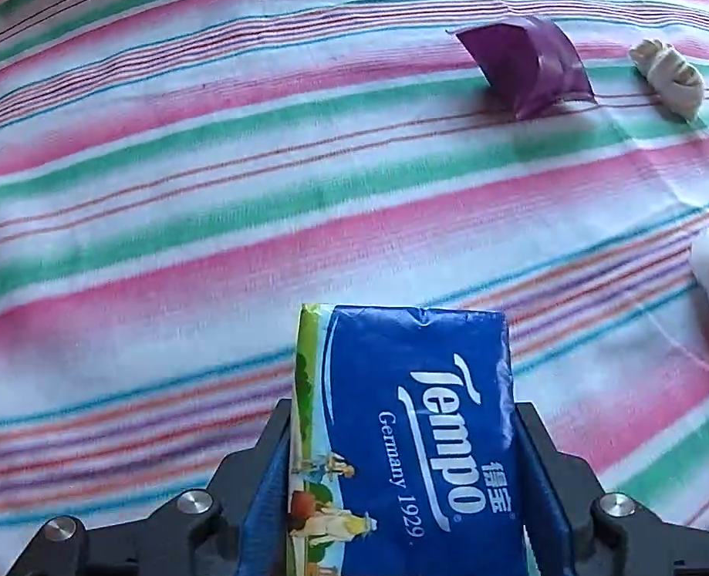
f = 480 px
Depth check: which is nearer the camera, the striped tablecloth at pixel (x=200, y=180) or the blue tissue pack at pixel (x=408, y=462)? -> the blue tissue pack
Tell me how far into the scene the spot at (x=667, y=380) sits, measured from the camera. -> roughly 13 cm
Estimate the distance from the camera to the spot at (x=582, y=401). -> roughly 13 cm
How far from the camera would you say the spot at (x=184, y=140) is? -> roughly 18 cm
